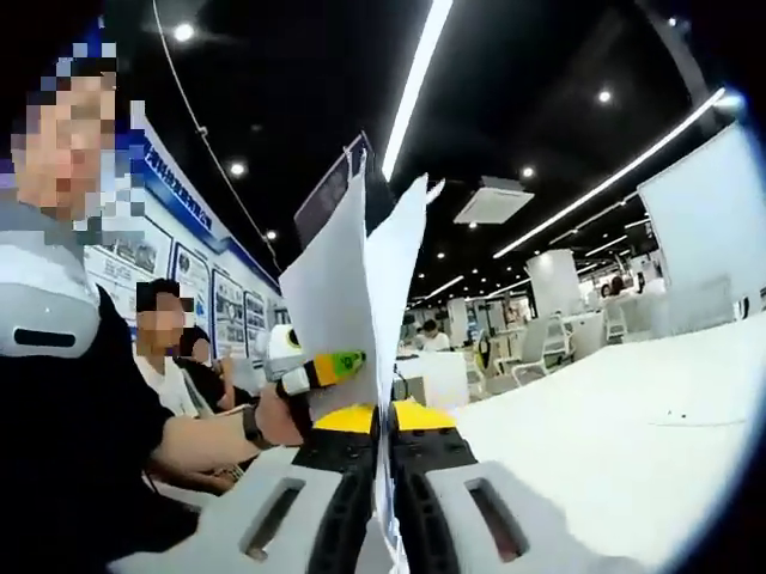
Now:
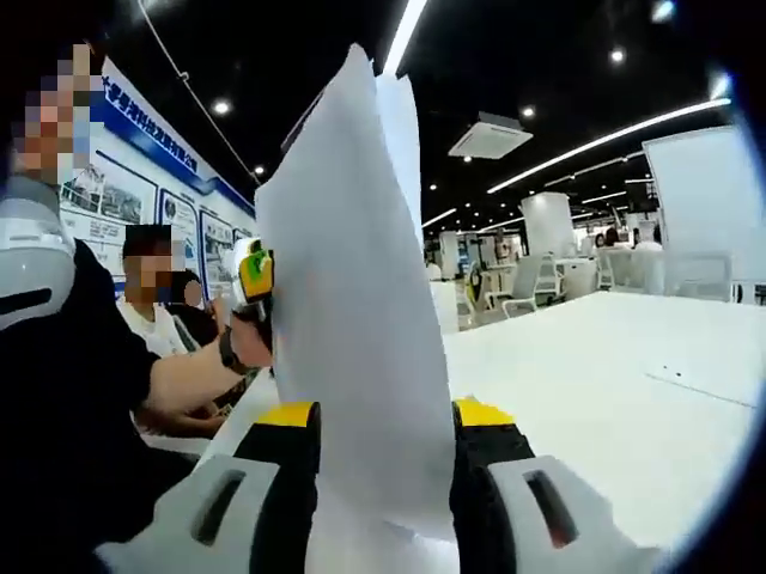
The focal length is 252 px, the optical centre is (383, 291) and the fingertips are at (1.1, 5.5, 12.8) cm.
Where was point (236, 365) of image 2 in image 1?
[259, 440]
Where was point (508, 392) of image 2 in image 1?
[516, 459]
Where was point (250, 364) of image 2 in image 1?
[274, 441]
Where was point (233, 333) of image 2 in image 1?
[261, 410]
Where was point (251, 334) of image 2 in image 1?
[283, 414]
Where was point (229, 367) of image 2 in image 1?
[251, 441]
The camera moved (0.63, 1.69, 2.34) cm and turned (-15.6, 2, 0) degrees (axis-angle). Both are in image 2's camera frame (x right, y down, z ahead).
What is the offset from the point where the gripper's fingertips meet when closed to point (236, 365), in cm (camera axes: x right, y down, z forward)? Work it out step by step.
Match in image 1: (259, 440)
Lens distortion: too large to triangulate
Estimated depth ≈ 27.5 cm
Right of the camera ≈ -19.0 cm
Down from the camera ≈ 9.6 cm
Offset = (right, down, depth) − fingertips = (-19.0, 9.6, 27.5) − (1.1, 5.5, 12.8) = (-20.1, 4.1, 14.7) cm
Is that point where the fingertips would close? no
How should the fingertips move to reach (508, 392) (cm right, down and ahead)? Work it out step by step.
Match in image 1: (516, 459)
Lens distortion: too large to triangulate
Estimated depth ≈ 29.0 cm
Right of the camera ≈ 16.7 cm
Down from the camera ≈ 13.7 cm
Offset = (right, down, depth) − fingertips = (16.7, 13.7, 29.0) − (1.1, 5.5, 12.8) = (15.6, 8.2, 16.2) cm
Is that point where the fingertips would close? no
